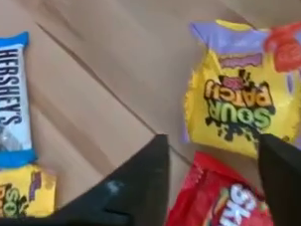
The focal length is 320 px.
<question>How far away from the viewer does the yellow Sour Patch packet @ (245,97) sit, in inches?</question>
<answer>6.4 inches</answer>
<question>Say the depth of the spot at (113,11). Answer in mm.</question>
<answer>209 millimetres</answer>
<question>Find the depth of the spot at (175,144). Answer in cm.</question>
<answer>19.4 centimetres</answer>
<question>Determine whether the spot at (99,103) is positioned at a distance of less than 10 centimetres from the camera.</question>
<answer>no</answer>
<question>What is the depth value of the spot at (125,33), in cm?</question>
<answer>20.6 centimetres</answer>
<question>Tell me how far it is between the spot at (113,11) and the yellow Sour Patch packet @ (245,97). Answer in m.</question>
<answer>0.103 metres</answer>
